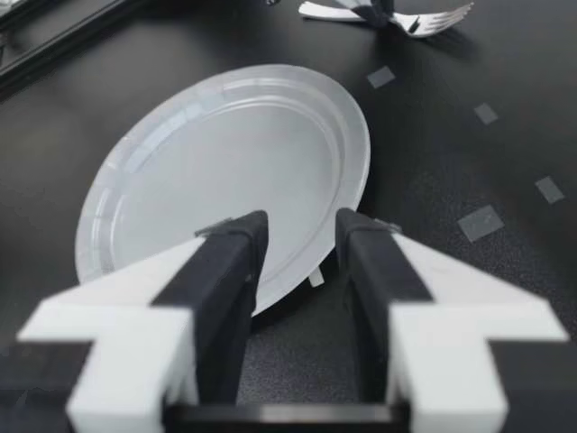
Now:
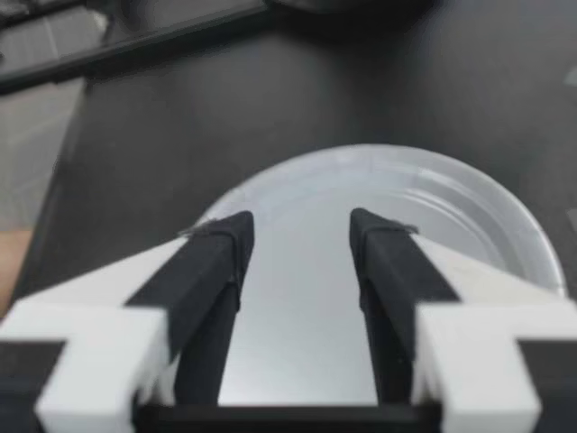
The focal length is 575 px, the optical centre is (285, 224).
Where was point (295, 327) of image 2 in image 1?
[183, 212]
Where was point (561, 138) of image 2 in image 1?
[356, 27]
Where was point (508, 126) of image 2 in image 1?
[319, 31]
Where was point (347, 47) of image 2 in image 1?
[195, 14]
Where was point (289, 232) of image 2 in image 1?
[169, 153]
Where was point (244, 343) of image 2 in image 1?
[147, 235]
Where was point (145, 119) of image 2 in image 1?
[44, 115]
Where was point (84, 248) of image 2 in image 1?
[13, 220]
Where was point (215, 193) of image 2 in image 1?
[109, 147]
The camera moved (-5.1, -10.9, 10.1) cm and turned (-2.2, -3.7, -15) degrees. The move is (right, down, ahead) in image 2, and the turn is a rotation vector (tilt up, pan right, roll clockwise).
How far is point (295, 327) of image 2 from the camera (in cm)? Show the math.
Match in image 1: (183, 212)
Lens distortion: small
With the camera's turn undone = (183, 212) rotated by (2.2, 3.7, 15) degrees = (230, 169)
Disparity in y = 169 - 327 = -158 px
Pixels from centre = 169 - 224 = -55 px
Depth = (focal length * move down - pixels from centre * move ahead) / disparity = (575 * (-10.9) - (-55) * 10.1) / (-158) = (-6267.5 - (-555.5)) / (-158) = -5712 / (-158) = 36.2 cm
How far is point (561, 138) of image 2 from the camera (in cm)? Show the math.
Match in image 1: (356, 27)
Lens distortion: small
With the camera's turn undone = (356, 27) rotated by (2.2, 3.7, 15) degrees = (448, 30)
Disparity in x = 448 - 561 = -113 px
Pixels from centre = 448 - 285 = 163 px
Depth = (focal length * move right - pixels from centre * move ahead) / disparity = (575 * (-5.1) - 163 * 10.1) / (-113) = (-2932.5 - 1646.3) / (-113) = -4578.8 / (-113) = 40.5 cm
